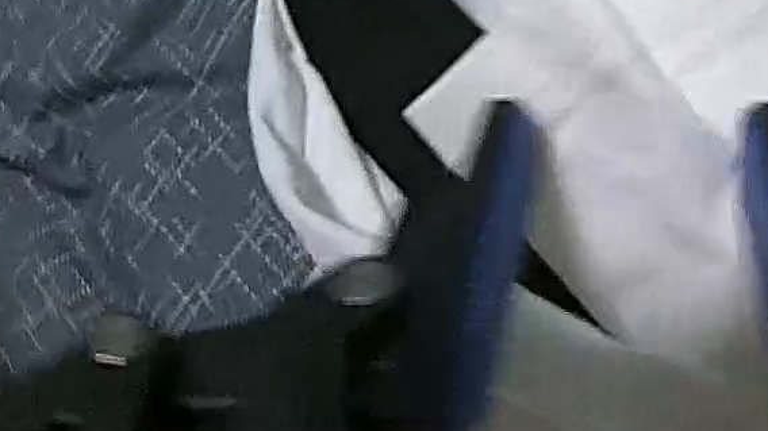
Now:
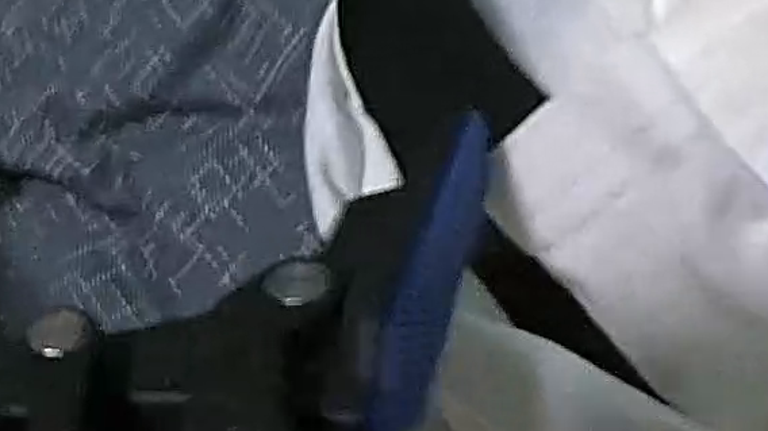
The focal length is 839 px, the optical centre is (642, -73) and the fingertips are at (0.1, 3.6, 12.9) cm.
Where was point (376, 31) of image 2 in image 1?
out of view
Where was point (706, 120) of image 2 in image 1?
[640, 47]
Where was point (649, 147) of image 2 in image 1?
[585, 74]
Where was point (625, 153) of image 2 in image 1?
[562, 81]
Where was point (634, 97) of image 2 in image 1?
[570, 28]
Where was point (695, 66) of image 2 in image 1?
out of view
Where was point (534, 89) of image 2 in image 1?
[473, 26]
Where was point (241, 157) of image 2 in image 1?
[192, 127]
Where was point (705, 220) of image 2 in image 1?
[640, 142]
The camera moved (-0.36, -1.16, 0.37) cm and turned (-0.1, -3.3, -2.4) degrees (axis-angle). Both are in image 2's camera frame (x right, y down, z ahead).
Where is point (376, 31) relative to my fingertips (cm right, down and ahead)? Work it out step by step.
In image 1: out of view, so can't triangulate
Estimated depth ≈ 14.3 cm
Right of the camera ≈ -4.7 cm
Down from the camera ≈ 1.8 cm
Offset = (right, down, depth) - fingertips = (-4.7, 1.8, 14.3) - (0.1, 3.6, 12.9) = (-4.8, -1.8, 1.4) cm
If I closed now, would that point be between the fingertips? no
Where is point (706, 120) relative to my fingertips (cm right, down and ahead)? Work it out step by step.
In image 1: (640, 47)
Lens distortion: small
Without the rotation = (640, 47) rotated by (0.1, 3.3, 2.4) degrees = (683, 46)
Parallax in y = 46 - 120 = -74 px
Pixels from centre = 46 - (-73) = 119 px
Depth = (focal length * move down - pixels from centre * move ahead) / parallax = (839 * (-1.16) - 119 * 0.37) / (-74) = (-973.24 - 44.03) / (-74) = -1017.27 / (-74) = 13.7 cm
Right of the camera = (x - centre x) * depth / focal length = (706 - 642) * 13.7 / 839 = 1.0 cm
Down from the camera = (y - centre y) * depth / focal length = (120 - (-73)) * 13.7 / 839 = 3.2 cm
Offset = (right, down, depth) - fingertips = (1.0, 3.2, 13.7) - (0.1, 3.6, 12.9) = (0.9, -0.4, 0.8) cm
If I closed now, would that point be between the fingertips? maybe
